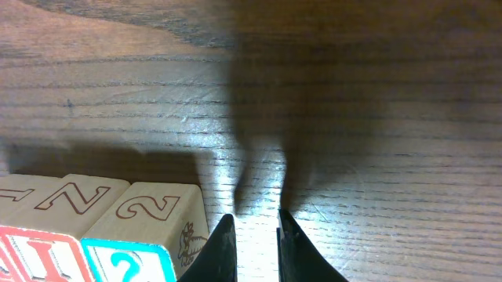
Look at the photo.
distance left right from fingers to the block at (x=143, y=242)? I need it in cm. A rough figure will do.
left 3
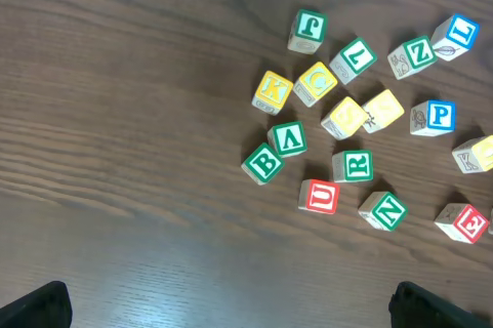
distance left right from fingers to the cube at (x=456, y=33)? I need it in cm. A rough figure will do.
right 24
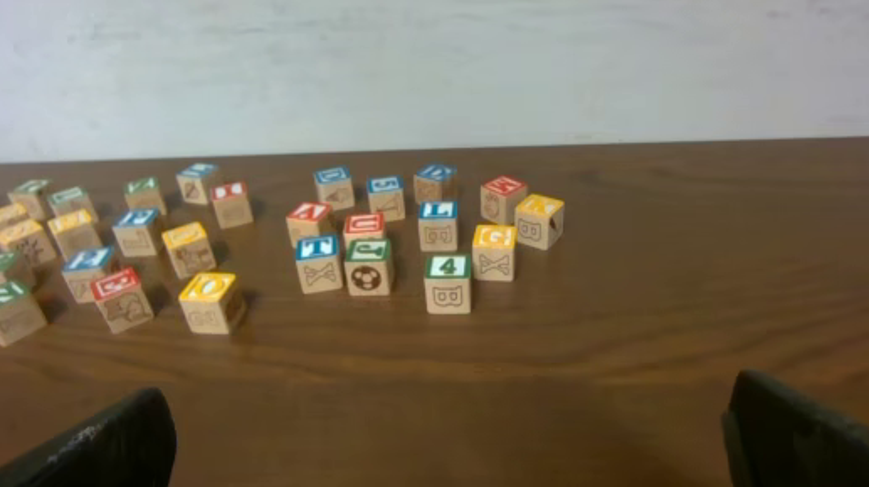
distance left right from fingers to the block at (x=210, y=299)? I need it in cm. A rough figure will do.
left 15
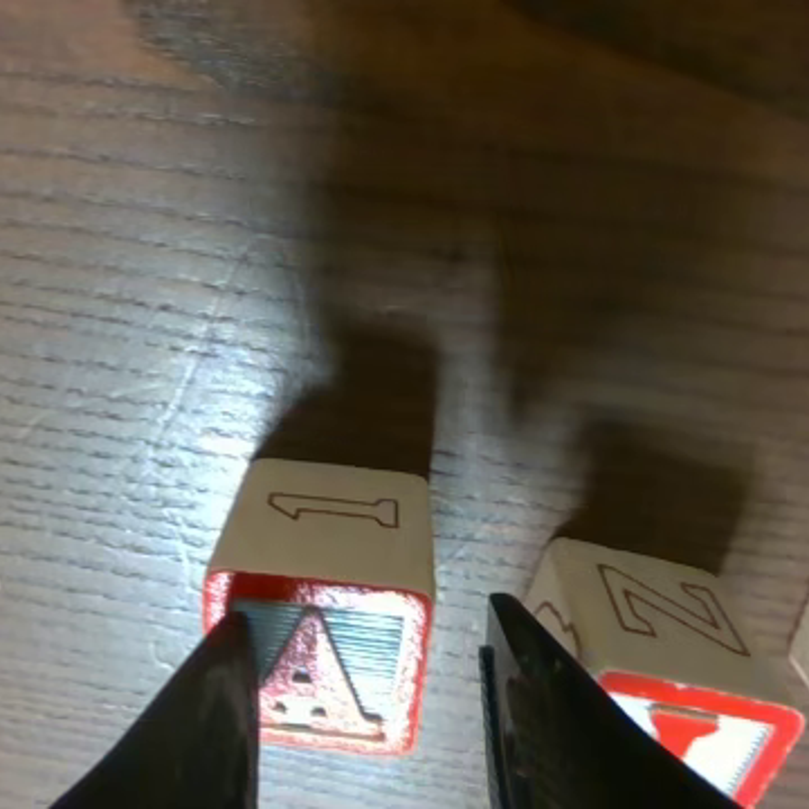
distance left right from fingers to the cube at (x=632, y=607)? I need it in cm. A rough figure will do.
right 4
